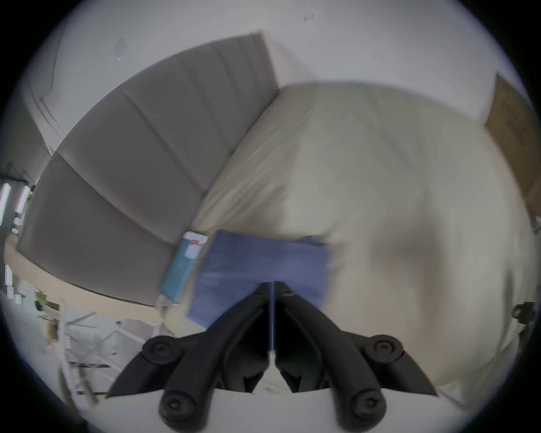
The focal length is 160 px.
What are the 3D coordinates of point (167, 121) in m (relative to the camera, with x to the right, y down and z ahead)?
(-0.220, -0.205, 0.255)

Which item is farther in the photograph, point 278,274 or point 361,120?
point 361,120

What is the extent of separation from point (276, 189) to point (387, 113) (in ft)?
1.87

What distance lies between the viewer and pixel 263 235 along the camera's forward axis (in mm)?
313

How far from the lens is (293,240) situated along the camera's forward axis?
29.4cm

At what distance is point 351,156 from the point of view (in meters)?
0.36

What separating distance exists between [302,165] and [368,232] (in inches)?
8.75

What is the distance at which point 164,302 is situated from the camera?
0.28m

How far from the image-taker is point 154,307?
279 millimetres

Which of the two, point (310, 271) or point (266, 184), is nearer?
point (310, 271)

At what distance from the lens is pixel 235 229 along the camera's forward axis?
1.103 ft

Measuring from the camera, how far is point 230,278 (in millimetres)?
264

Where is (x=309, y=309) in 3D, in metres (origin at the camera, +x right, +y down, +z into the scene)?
(0.020, 0.047, 0.071)

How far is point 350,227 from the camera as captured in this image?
0.914 feet

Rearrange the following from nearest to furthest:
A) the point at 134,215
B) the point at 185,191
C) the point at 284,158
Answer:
the point at 134,215 → the point at 185,191 → the point at 284,158

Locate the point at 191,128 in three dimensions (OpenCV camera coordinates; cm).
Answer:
(-19.3, -21.6, 32.1)

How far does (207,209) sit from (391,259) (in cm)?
41.8

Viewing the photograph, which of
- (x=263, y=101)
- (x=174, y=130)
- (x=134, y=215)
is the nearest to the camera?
(x=134, y=215)

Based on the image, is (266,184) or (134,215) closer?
(134,215)

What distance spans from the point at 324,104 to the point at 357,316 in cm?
70.7

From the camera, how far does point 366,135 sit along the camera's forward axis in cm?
38.6

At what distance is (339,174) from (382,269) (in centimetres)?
22.4

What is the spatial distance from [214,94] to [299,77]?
645mm
